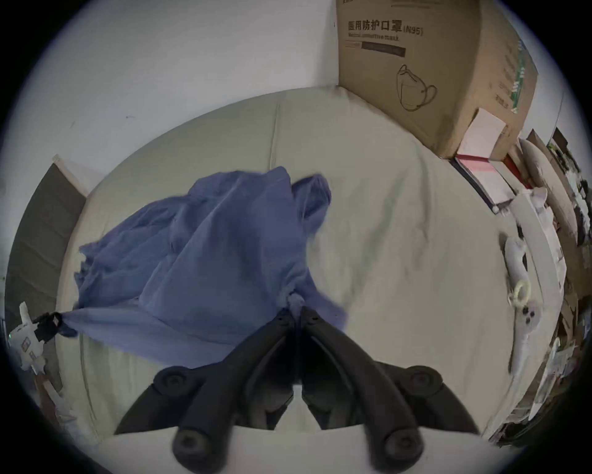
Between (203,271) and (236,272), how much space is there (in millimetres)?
43

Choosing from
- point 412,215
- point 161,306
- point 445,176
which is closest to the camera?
point 161,306

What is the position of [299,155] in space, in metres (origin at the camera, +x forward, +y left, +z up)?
(0.289, -0.006, 0.144)

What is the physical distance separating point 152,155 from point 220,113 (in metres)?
0.277

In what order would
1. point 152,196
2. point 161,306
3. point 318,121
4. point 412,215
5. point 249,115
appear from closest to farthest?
point 161,306 < point 412,215 < point 152,196 < point 318,121 < point 249,115

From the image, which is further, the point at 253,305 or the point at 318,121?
the point at 318,121

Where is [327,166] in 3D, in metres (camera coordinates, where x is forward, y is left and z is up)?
(0.268, -0.051, 0.115)

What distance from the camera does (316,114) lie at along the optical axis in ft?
1.243

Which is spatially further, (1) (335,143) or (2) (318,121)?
(2) (318,121)

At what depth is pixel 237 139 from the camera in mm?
347

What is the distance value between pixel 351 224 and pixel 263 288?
0.131 m

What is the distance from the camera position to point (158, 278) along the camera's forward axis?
0.185m

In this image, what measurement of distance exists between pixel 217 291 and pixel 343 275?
0.135 metres

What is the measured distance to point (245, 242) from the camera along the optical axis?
184 mm

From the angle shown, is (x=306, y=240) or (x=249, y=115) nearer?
(x=306, y=240)

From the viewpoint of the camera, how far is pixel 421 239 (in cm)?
19.3

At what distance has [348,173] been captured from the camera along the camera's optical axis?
0.845ft

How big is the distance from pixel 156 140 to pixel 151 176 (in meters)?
0.343

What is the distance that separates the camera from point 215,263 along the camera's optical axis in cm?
18.1

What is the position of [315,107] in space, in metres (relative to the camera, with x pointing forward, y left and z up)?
(0.409, -0.056, 0.371)

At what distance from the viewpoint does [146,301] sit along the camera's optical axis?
0.544 ft

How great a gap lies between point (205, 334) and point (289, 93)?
0.742 metres

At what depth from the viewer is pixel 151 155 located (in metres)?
0.421
